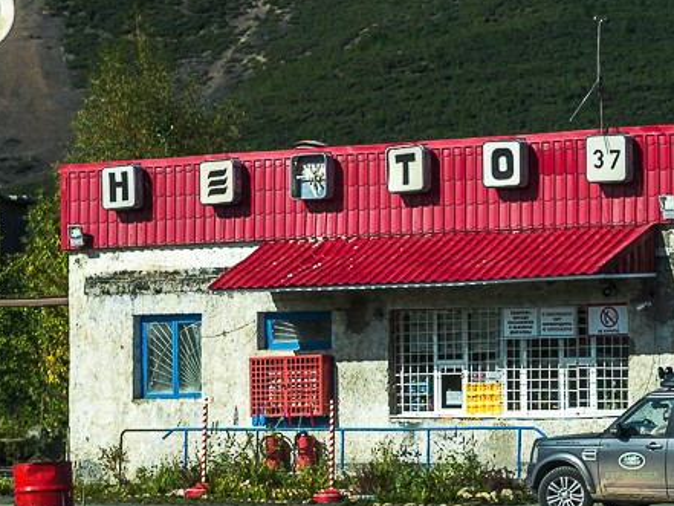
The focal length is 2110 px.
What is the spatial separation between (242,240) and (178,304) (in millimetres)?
1579

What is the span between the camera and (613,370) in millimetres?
31163

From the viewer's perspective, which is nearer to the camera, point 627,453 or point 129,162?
point 627,453

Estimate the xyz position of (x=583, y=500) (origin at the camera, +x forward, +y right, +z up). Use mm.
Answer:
(26327, 3067, -3085)

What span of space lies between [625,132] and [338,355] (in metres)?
6.01

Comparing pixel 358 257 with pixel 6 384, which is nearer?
pixel 358 257

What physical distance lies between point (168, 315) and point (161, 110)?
2583 centimetres

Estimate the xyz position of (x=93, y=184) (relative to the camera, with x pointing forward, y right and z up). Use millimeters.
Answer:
(36175, -4135, 1176)

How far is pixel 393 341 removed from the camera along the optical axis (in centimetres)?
3300

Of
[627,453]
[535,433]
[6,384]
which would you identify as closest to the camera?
[627,453]

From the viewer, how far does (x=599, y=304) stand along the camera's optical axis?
102ft

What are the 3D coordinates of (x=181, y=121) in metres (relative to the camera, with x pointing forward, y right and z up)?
(60.88, -4.48, 3.78)

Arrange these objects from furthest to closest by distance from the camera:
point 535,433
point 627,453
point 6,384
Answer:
point 6,384 → point 535,433 → point 627,453

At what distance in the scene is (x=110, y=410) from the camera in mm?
35387

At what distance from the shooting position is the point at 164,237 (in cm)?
3528

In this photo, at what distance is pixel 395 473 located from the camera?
102 feet

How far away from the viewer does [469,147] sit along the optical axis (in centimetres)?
3277

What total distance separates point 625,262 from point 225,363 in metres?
7.64

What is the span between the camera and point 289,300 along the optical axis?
3359 centimetres

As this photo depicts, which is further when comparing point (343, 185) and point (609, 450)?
point (343, 185)

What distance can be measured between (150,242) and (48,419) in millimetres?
14981

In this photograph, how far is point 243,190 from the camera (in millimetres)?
34672

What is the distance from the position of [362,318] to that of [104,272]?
16.8ft
